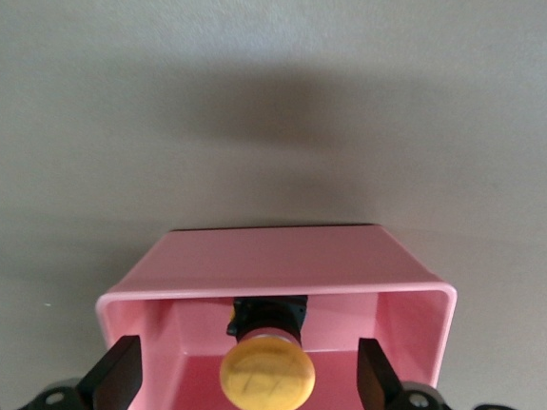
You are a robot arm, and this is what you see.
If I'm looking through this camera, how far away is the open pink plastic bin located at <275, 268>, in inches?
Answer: around 6.3 inches
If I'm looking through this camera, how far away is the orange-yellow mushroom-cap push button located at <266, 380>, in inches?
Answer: around 5.6 inches
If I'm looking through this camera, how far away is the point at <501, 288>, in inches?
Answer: around 9.1 inches
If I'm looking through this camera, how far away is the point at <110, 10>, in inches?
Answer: around 6.6 inches
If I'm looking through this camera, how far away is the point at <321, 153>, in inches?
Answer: around 7.7 inches
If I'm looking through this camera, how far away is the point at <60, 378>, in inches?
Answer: around 9.8 inches
